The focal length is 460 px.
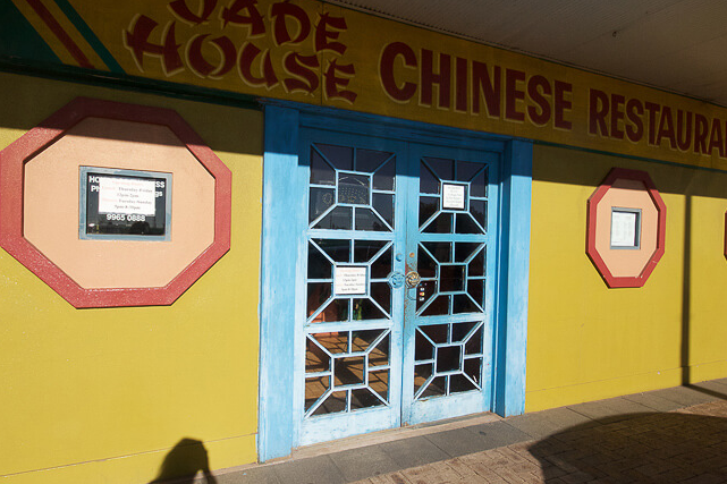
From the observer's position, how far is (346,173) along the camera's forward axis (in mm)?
3728

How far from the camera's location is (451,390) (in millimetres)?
4259

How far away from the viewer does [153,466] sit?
3016 millimetres

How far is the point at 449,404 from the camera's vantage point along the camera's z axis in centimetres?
420

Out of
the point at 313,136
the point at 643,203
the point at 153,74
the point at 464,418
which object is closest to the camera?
the point at 153,74

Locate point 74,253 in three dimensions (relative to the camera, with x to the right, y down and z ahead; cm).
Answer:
(-180, 7, 281)

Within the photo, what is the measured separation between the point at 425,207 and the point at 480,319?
1.21 metres

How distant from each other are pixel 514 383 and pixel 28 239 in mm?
4030

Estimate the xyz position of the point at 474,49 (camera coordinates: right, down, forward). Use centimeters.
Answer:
(100, -173, 411)

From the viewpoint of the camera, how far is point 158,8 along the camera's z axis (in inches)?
117

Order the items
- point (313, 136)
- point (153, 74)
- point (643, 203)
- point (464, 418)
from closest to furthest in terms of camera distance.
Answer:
point (153, 74), point (313, 136), point (464, 418), point (643, 203)

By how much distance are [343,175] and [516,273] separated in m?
1.91

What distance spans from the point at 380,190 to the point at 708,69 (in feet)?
12.1

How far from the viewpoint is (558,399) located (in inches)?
182

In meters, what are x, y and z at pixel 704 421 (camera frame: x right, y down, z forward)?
(3.29, 1.73, 4.44)

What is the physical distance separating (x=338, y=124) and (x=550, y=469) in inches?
121

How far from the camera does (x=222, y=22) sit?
3125 mm

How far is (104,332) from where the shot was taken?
288 centimetres

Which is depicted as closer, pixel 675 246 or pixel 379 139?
pixel 379 139

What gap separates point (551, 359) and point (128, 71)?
14.4ft

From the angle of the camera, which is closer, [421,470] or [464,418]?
[421,470]

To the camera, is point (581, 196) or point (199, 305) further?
point (581, 196)

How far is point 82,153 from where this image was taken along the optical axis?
2.81 metres
